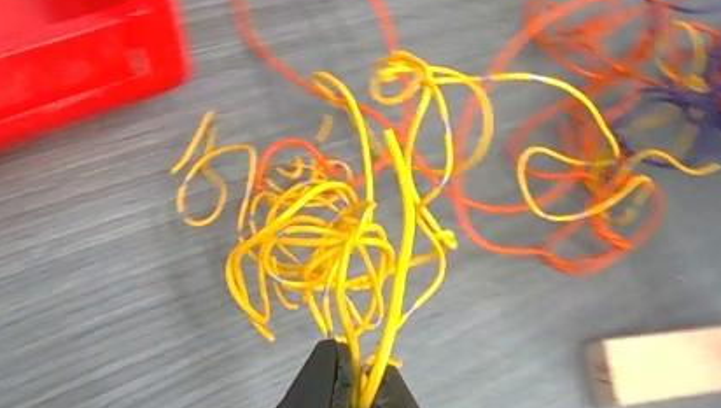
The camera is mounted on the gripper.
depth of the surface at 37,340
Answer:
0.231 meters
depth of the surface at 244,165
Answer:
0.272 meters
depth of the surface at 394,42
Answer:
0.310 meters
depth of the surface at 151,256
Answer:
0.250 meters
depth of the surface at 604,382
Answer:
0.272 meters
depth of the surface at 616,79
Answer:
0.339 meters
